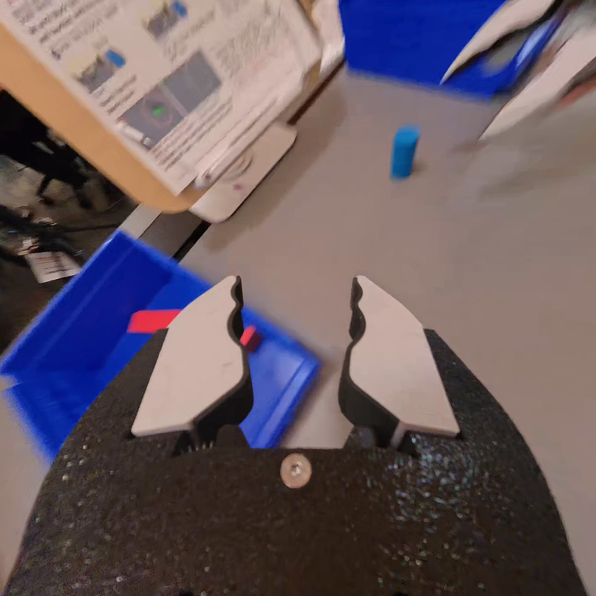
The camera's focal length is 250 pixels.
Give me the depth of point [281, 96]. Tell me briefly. Somewhere near 33.0 centimetres.
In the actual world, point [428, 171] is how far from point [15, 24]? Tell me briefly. About 45.1 centimetres.
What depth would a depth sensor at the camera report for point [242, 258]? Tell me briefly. 38.3 centimetres or so.
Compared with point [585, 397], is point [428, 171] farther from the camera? Yes
